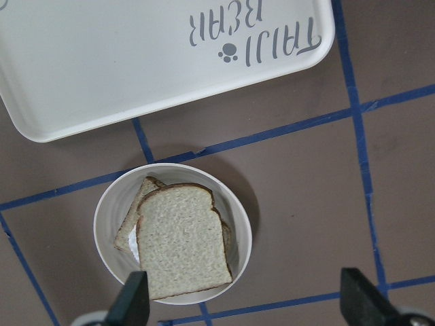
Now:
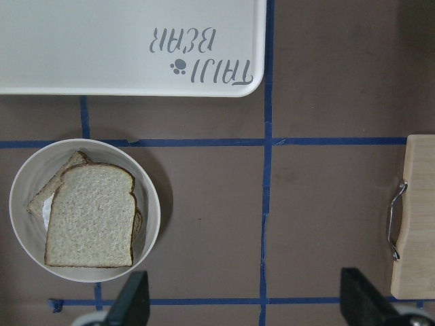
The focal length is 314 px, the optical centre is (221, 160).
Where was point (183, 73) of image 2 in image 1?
[235, 58]
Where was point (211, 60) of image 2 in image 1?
[265, 33]
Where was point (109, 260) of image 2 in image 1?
[208, 281]
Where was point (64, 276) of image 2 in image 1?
[168, 302]
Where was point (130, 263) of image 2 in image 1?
[230, 280]
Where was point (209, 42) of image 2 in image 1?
[257, 11]
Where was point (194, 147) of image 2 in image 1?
[268, 140]
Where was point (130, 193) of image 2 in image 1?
[212, 209]
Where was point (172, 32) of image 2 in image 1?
[211, 14]
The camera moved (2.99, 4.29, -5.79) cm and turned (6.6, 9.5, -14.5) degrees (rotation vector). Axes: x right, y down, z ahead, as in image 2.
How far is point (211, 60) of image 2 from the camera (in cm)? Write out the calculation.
Same point in image 1: (265, 33)
Lens distortion: small
With the camera's turn undone = (265, 33) rotated by (-6.6, -9.5, 14.5) degrees = (237, 82)
Disparity in x = 237 - 211 = 26 px
Pixels from centre = 237 - 221 = 16 px
Depth = (focal length * move right - pixels from centre * move ahead) / disparity = (314 * 2.99 - 16 * (-5.79)) / 26 = (938.86 - (-92.64)) / 26 = 1031.5 / 26 = 39.7 cm
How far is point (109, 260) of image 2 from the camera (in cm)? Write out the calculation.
Same point in image 1: (208, 281)
Lens distortion: small
With the camera's turn undone = (208, 281) rotated by (-6.6, -9.5, 14.5) degrees = (116, 314)
Disparity in y = 314 - 260 = 54 px
Pixels from centre = 314 - 160 = 154 px
Depth = (focal length * move down - pixels from centre * move ahead) / disparity = (314 * 4.29 - 154 * (-5.79)) / 54 = (1347.06 - (-891.66)) / 54 = 2238.72 / 54 = 41.5 cm
